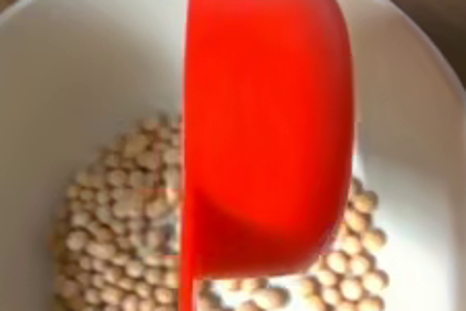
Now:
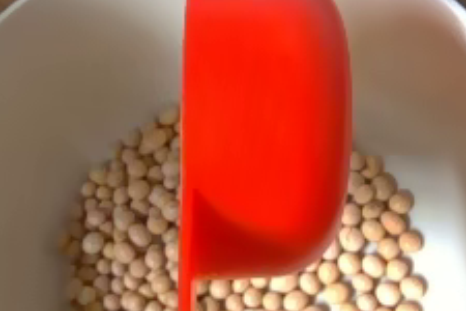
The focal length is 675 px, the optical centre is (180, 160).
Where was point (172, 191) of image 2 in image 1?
[156, 192]
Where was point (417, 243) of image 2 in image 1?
[379, 241]
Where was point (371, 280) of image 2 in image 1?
[336, 276]
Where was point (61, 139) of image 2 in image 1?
[48, 144]
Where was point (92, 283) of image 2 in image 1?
[75, 278]
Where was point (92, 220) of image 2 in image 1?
[77, 220]
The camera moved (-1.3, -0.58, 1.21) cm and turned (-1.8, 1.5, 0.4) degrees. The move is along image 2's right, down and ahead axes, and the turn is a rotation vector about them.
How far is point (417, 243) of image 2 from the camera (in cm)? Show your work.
Match in image 1: (379, 241)
Lens distortion: small
With the camera's turn undone = (379, 241) rotated by (1.8, -1.5, -0.4) degrees = (360, 218)
Parallax in x = 360 - 417 = -57 px
Pixels from centre = 360 - 180 = 180 px
Depth = (focal length * move right - pixels from centre * move ahead) / parallax = (675 * (-1.3) - 180 * 1.21) / (-57) = (-877.5 - 217.8) / (-57) = -1095.3 / (-57) = 19.2 cm
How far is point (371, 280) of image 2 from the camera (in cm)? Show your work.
Match in image 1: (336, 276)
Lens distortion: small
With the camera's turn undone = (336, 276) rotated by (1.8, -1.5, -0.4) degrees = (318, 253)
Parallax in x = 318 - 371 = -53 px
Pixels from centre = 318 - 180 = 138 px
Depth = (focal length * move right - pixels from centre * move ahead) / parallax = (675 * (-1.3) - 138 * 1.21) / (-53) = (-877.5 - 166.98) / (-53) = -1044.48 / (-53) = 19.7 cm
